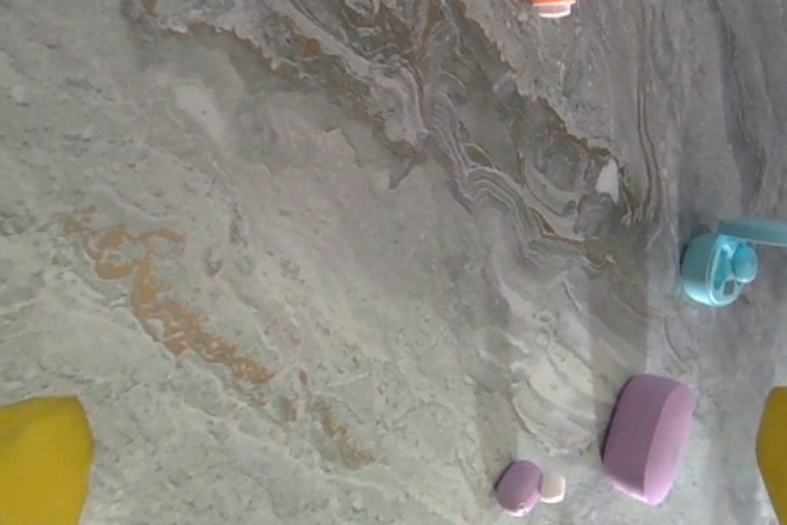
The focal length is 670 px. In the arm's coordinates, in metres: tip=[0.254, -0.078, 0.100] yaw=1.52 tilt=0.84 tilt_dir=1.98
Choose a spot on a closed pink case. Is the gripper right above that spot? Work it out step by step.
Closed pink case: pixel (648, 437)
Where the gripper would land: (147, 297)
Error right in the picture ≈ 0.223 m
Error up in the picture ≈ -0.111 m
Picture right, in the arm's axes = (cos(yaw), sin(yaw)) = (cos(1.52), sin(1.52)) = (0.051, 0.999)
Picture up, in the arm's axes = (-sin(yaw), cos(yaw)) = (-0.999, 0.051)
Move = error right × picture right + error up × picture up = 0.223 × (0.051, 0.999) + (-0.111) × (-0.999, 0.051) = (0.122, 0.217) m
Goal = tip + move = (0.254, -0.078) + (0.122, 0.217) = (0.376, 0.139) m
Distance to move = √(0.122² + 0.217²) = 0.249 m
Lined up (within 0.02 m)? 0.249 ≥ 0.02, so no
